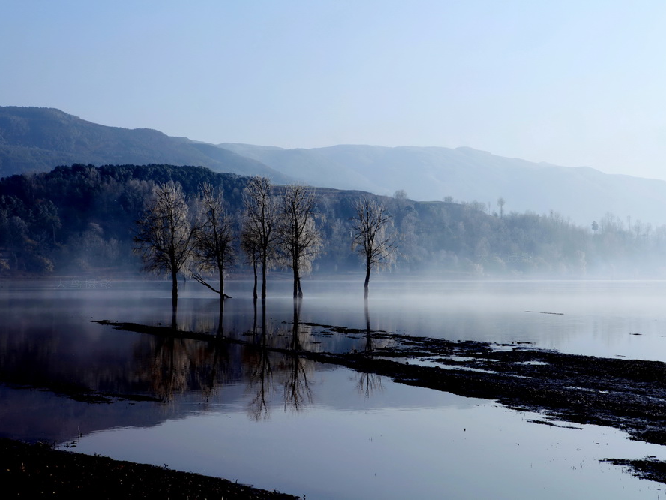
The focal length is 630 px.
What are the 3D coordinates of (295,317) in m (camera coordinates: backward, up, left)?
(-58.04, -6.22, 3.43)

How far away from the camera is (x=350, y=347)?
37.9 metres

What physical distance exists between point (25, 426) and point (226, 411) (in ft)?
19.4

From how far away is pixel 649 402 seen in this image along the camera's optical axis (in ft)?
73.5

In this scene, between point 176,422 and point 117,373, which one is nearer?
point 176,422

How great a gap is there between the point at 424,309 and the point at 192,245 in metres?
27.9

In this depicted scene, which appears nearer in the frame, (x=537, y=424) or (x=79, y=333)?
(x=537, y=424)

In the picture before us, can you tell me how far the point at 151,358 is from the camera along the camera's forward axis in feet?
105

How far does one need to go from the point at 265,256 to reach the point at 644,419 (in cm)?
5682

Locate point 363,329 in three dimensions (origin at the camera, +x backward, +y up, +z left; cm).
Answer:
(-4843, -613, -236)

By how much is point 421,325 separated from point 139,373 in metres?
29.2

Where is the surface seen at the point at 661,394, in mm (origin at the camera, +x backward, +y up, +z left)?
(-23757, -5554, -12624)

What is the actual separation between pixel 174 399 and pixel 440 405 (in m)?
9.54

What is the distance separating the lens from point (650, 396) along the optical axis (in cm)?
2347

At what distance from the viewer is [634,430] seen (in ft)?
61.1

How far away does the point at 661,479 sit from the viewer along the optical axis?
564 inches

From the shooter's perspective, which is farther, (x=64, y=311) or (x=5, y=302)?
(x=5, y=302)

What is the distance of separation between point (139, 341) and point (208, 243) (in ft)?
127

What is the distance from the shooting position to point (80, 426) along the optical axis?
60.9 ft

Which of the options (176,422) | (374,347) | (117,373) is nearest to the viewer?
(176,422)

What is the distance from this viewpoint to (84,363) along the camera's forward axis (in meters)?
30.0

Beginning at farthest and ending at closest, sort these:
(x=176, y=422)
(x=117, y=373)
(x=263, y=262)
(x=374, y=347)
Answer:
(x=263, y=262) → (x=374, y=347) → (x=117, y=373) → (x=176, y=422)

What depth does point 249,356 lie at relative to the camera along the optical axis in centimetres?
3324
